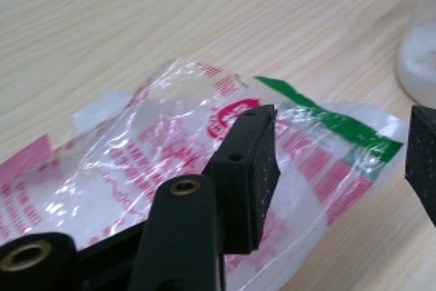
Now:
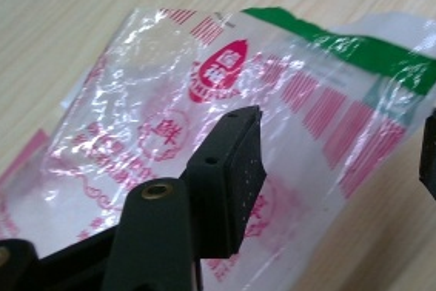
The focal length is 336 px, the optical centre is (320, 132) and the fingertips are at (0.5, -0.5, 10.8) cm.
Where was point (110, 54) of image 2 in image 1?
[151, 88]
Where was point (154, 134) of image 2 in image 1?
[176, 157]
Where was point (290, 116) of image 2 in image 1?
[288, 161]
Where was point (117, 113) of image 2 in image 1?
[149, 134]
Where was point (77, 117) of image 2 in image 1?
[115, 133]
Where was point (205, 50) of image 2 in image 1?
[223, 100]
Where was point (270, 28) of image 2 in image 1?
[277, 95]
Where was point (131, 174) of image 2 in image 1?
[153, 186]
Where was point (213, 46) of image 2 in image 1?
[229, 99]
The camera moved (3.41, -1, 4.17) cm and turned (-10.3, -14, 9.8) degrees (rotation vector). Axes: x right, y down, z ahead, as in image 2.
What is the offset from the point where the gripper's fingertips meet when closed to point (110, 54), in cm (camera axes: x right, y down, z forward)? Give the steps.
Match in image 1: (151, 88)
Lens distortion: small
Corrected for the turn = (151, 88) rotated by (10.3, 14, -9.8) degrees = (231, 53)
Parallax in x = 231 − 110 = 121 px
Pixels from centre = 231 − 320 = -89 px
Depth = (focal length × move right − pixels from centre × move ahead) / parallax = (336 × 3.41 − (-89) × 4.17) / 121 = (1145.76 − (-371.13)) / 121 = 1516.89 / 121 = 12.5 cm
Right of the camera = (x − centre x) × depth / focal length = (110 − 320) × 12.5 / 336 = -7.8 cm
Down from the camera = (y − centre y) × depth / focal length = (54 − 132) × 12.5 / 336 = -2.9 cm
From the fingertips = (right, down, depth) − fingertips = (-7.8, -2.9, 12.5) − (0.5, -0.5, 10.8) = (-8.3, -2.4, 1.7) cm
Between the fingers? no
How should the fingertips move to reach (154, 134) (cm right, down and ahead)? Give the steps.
Match in image 1: (176, 157)
Lens distortion: small
Corrected for the turn = (176, 157) rotated by (10.3, 14, -9.8) degrees = (266, 113)
Parallax in x = 266 − 154 = 112 px
Pixels from centre = 266 − 320 = -54 px
Depth = (focal length × move right − pixels from centre × move ahead) / parallax = (336 × 3.41 − (-54) × 4.17) / 112 = (1145.76 − (-225.18)) / 112 = 1370.94 / 112 = 12.2 cm
Right of the camera = (x − centre x) × depth / focal length = (154 − 320) × 12.2 / 336 = -6.0 cm
Down from the camera = (y − centre y) × depth / focal length = (134 − 132) × 12.2 / 336 = 0.1 cm
From the fingertips = (right, down, depth) − fingertips = (-6.0, 0.1, 12.2) − (0.5, -0.5, 10.8) = (-6.5, 0.6, 1.4) cm
Between the fingers? no
